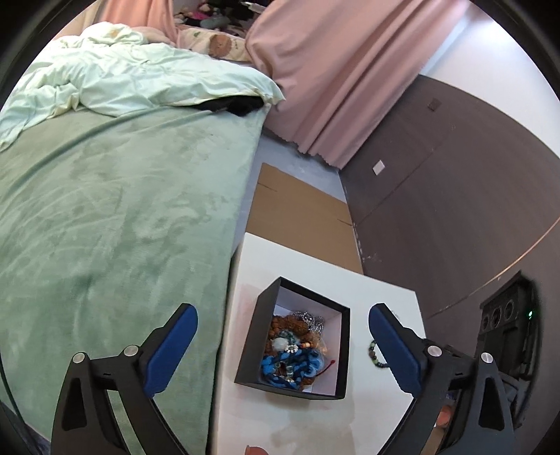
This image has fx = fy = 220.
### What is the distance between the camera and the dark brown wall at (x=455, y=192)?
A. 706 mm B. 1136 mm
A

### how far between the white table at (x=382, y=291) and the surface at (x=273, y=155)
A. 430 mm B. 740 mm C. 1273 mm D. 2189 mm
C

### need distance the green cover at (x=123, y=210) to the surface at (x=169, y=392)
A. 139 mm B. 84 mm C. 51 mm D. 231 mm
D

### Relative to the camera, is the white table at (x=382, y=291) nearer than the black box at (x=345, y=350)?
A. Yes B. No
B

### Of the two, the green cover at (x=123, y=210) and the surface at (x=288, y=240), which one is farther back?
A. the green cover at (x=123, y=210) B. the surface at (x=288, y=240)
B

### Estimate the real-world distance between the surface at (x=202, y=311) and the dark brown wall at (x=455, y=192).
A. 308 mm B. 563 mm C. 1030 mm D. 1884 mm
C

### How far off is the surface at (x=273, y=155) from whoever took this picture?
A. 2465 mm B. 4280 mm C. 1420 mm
C

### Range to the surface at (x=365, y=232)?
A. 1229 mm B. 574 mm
A

